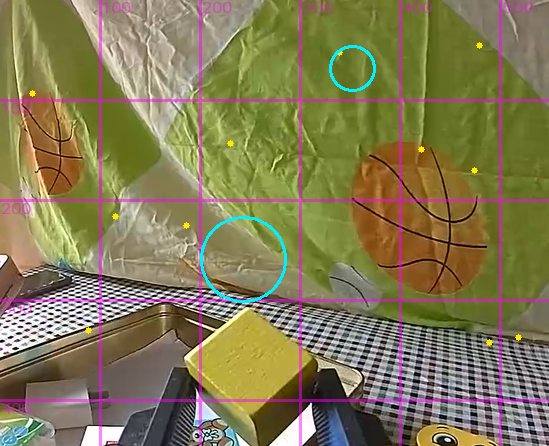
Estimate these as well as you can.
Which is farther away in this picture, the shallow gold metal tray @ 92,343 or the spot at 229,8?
the spot at 229,8

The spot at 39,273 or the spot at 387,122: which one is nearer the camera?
the spot at 387,122

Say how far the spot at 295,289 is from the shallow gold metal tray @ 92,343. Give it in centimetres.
roughly 26.3 cm

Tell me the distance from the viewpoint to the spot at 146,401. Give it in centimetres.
roughly 25.8 cm

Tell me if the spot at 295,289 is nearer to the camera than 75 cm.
yes

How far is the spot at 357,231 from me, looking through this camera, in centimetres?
roughly 41.9 cm

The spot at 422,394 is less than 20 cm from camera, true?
no

